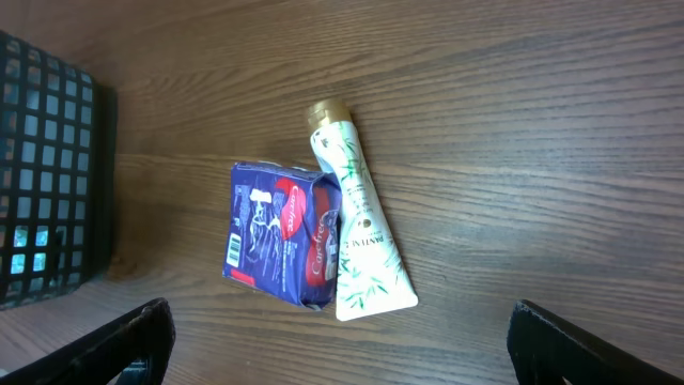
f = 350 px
how much further forward from the gripper tips to the barcode near (233, 241)
Answer in inches. Roughly is fine. Reply in plain English. -> Around 9 inches to go.
What is the forward (approach-axis) distance from the jaw tips to the white tube near (376, 292)? Answer in inches. Roughly is fine. Reply in plain English. -> Something like 7 inches.
Which side of the fingers is the barcode near (233, 241) on, and how far over? Answer in inches. Roughly is fine. Reply in plain English. -> Looks like 4 inches left.
